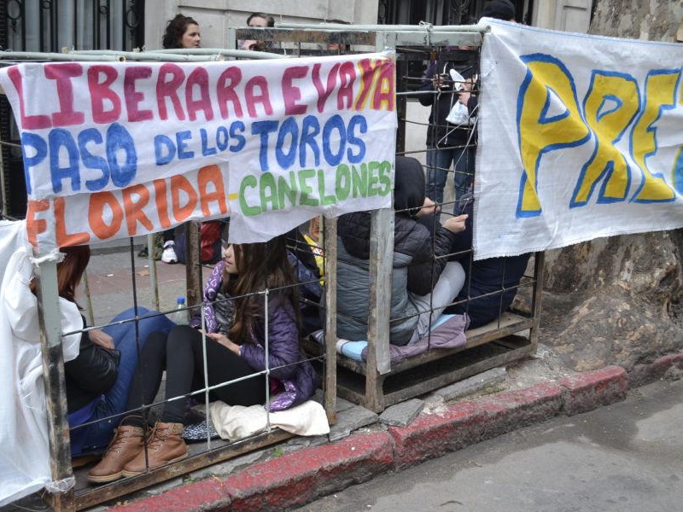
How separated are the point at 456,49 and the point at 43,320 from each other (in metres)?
2.52

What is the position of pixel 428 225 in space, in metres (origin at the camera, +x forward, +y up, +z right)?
(4.46, 0.17, 0.48)

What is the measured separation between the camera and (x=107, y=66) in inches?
116

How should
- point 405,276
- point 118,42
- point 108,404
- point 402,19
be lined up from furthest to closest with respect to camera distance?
point 402,19, point 118,42, point 405,276, point 108,404

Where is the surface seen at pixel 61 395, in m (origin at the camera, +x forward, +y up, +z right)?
(3.05, -0.52, -1.05)

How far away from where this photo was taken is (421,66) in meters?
10.3

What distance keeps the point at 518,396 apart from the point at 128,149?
9.06 feet

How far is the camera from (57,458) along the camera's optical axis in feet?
10.1

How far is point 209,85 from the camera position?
3.27 metres

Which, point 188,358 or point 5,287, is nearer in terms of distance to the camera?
point 5,287

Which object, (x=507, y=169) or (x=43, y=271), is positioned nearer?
(x=43, y=271)

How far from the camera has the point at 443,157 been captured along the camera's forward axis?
7.09m

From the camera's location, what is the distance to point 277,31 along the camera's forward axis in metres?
4.43

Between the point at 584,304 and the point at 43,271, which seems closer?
the point at 43,271

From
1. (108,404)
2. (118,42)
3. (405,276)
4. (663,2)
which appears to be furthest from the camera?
(118,42)

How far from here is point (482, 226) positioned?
442 centimetres

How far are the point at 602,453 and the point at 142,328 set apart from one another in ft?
8.46

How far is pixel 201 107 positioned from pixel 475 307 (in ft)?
7.28

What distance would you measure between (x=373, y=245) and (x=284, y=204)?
646mm

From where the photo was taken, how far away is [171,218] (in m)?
3.23

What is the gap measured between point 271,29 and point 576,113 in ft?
6.00

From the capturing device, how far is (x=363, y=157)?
3.89 m

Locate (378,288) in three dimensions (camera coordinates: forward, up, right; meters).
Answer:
(4.11, -0.16, 0.19)
